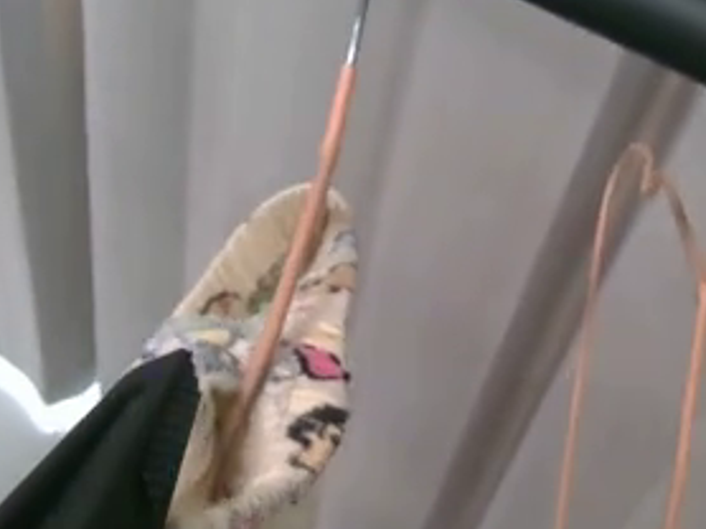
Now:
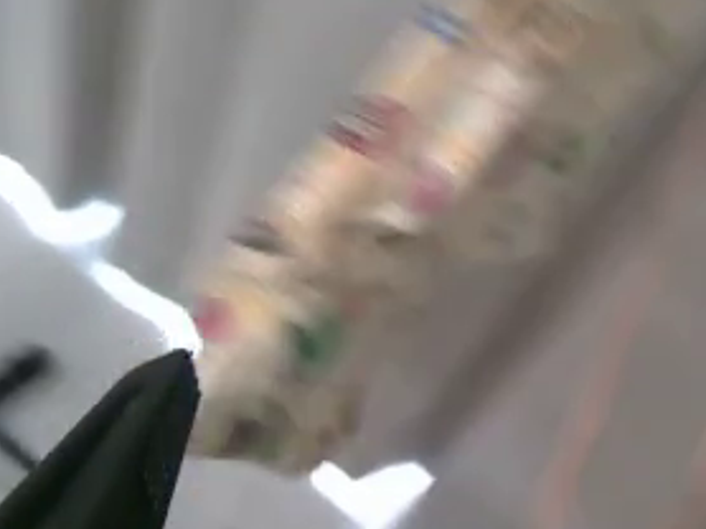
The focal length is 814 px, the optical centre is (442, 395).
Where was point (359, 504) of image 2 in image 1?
out of view
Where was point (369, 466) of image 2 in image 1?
out of view
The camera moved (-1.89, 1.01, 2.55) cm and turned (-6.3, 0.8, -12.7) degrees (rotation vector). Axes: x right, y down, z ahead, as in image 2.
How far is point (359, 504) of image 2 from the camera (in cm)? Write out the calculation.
In image 1: out of view, so can't triangulate
Depth by eye ~ 118.6 cm
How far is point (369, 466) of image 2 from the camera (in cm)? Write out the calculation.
In image 1: out of view, so can't triangulate
Depth by eye ~ 120.8 cm
